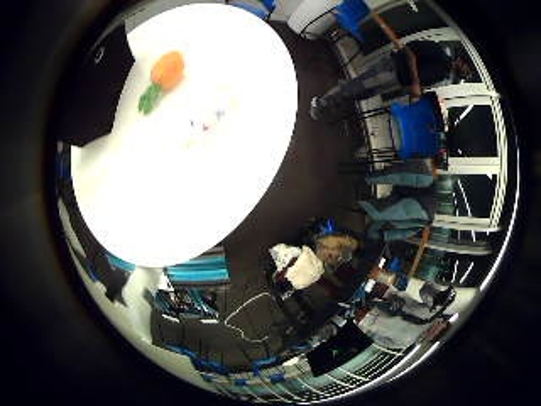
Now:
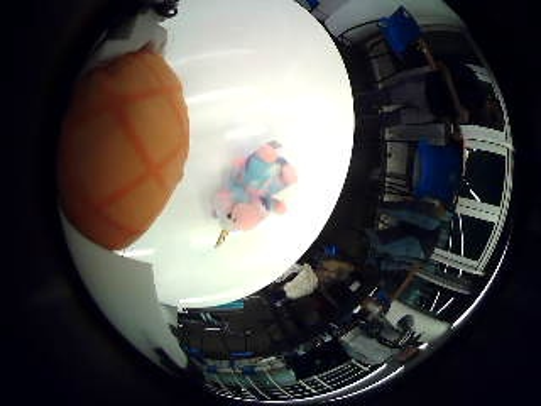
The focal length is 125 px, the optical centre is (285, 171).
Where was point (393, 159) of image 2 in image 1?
[376, 136]
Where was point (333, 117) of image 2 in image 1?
[275, 76]
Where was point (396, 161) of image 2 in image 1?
[379, 137]
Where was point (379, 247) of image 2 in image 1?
[377, 215]
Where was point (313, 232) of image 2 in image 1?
[273, 163]
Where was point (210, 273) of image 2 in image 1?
[181, 205]
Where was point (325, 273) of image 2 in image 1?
[325, 251]
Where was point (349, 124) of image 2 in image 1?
[291, 80]
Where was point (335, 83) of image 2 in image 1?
[276, 56]
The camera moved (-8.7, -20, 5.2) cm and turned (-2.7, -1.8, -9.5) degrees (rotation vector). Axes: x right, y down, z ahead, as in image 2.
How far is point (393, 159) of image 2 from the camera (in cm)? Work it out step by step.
Match in image 1: (376, 136)
Lens distortion: too large to triangulate
Estimated depth: about 174.6 cm
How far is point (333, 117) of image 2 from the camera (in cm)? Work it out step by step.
Match in image 1: (275, 76)
Lens distortion: too large to triangulate
Estimated depth: about 28.6 cm
